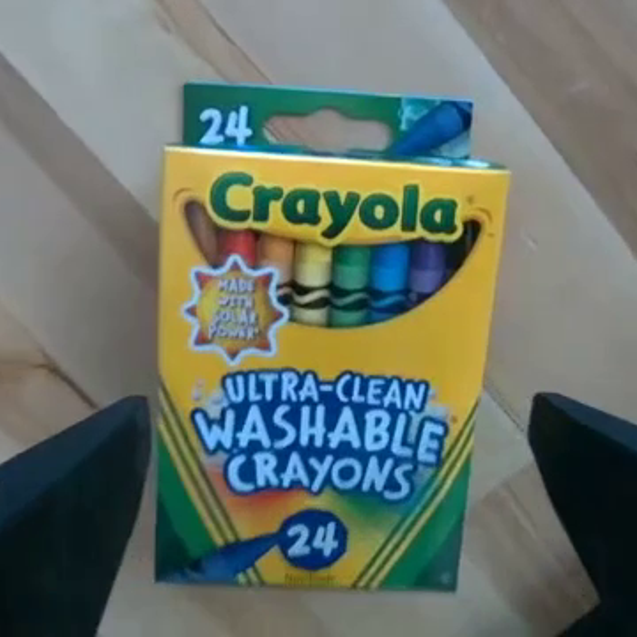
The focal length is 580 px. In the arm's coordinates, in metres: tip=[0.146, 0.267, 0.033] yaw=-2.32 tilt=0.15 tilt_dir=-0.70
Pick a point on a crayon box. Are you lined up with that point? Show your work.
Crayon box: pixel (328, 337)
Going straight down, the gripper lands at: (343, 397)
Gap right in the image: about -0.003 m
Gap up in the image: about 0.012 m
Image right, in the arm's axes = (cos(yaw), sin(yaw)) = (cos(-2.32), sin(-2.32)) = (-0.681, -0.732)
Image up, in the arm's axes = (-sin(yaw), cos(yaw)) = (0.732, -0.681)
Move = gap right * image right + gap up * image up = -0.003 * (-0.681, -0.732) + 0.012 * (0.732, -0.681) = (0.011, -0.006) m
New position = tip + move = (0.146, 0.267) + (0.011, -0.006) = (0.157, 0.261) m
Length of the move = sqrt(0.011^2 + (-0.006)^2) = 0.013 m
Lined up (within 0.02 m)? 0.013 < 0.02, so yes
